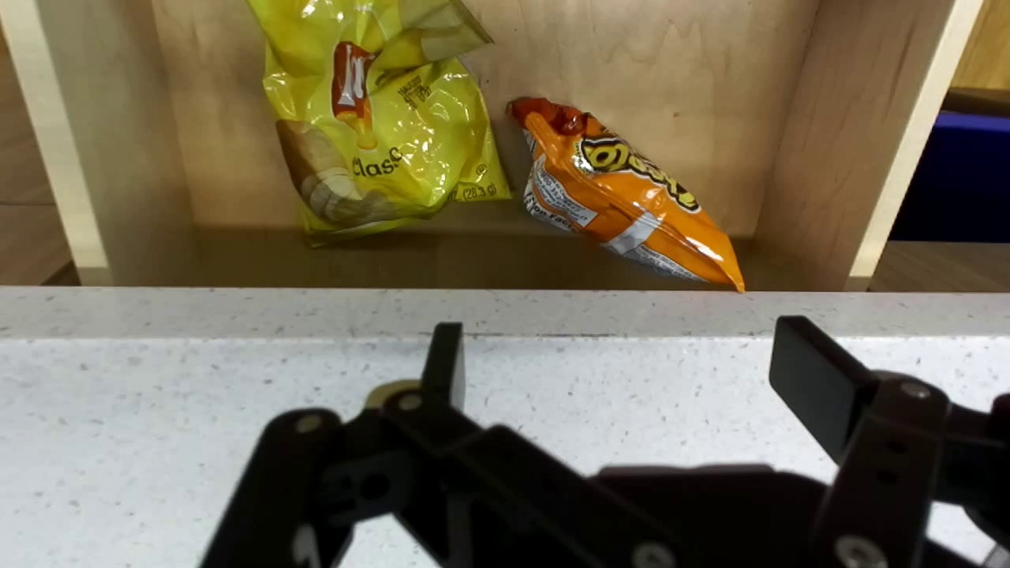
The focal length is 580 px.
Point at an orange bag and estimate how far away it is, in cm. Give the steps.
Pixel: (601, 192)
Edge pixels: (605, 246), (644, 157)
Size in the image = √((644 − 605)² + (246 − 157)²) = 97 px
True size ≈ 4.2 cm
Distance from the camera = focal length × true size / size in the image = 580 × 4.2 / 97 = 25.1 cm
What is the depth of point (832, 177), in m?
0.30
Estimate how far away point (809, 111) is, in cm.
31.9
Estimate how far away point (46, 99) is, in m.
0.21
